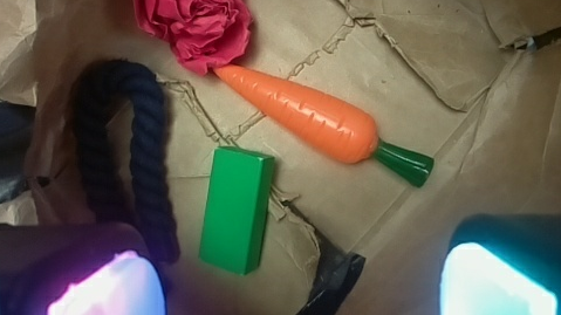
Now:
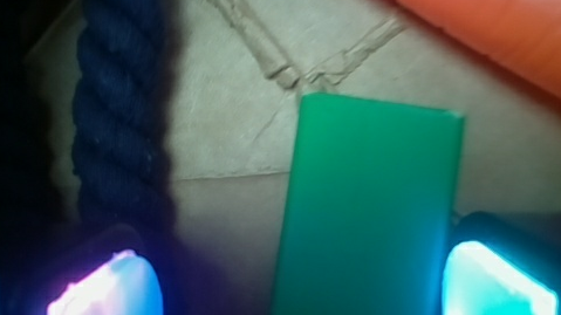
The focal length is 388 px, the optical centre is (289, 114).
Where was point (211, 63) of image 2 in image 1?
[184, 129]
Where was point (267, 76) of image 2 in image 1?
[207, 135]
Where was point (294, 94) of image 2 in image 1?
[218, 143]
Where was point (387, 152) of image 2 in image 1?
[240, 169]
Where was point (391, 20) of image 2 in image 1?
[259, 112]
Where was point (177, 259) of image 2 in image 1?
[169, 210]
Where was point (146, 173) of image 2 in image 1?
[158, 175]
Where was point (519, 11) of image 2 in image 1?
[295, 117]
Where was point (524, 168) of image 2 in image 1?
[311, 175]
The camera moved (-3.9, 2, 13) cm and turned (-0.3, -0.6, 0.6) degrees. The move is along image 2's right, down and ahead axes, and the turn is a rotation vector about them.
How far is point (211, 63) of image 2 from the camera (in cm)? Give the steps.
In image 1: (184, 129)
Lens distortion: small
Without the rotation = (184, 129) rotated by (0.3, 0.6, -0.6) degrees = (189, 128)
Shift in y = 128 - 63 = 65 px
Pixels from centre = 128 - 114 = 14 px
Depth = (focal length * move down - pixels from centre * move ahead) / shift = (388 * 2 - 14 * 13) / 65 = (776 - 182) / 65 = 594 / 65 = 9.1 cm
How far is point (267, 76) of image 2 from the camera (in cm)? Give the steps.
In image 1: (207, 135)
Lens distortion: small
Without the rotation = (207, 135) rotated by (0.3, 0.6, -0.6) degrees = (211, 134)
Shift in y = 134 - 76 = 58 px
Pixels from centre = 134 - 114 = 20 px
Depth = (focal length * move down - pixels from centre * move ahead) / shift = (388 * 2 - 20 * 13) / 58 = (776 - 260) / 58 = 516 / 58 = 8.9 cm
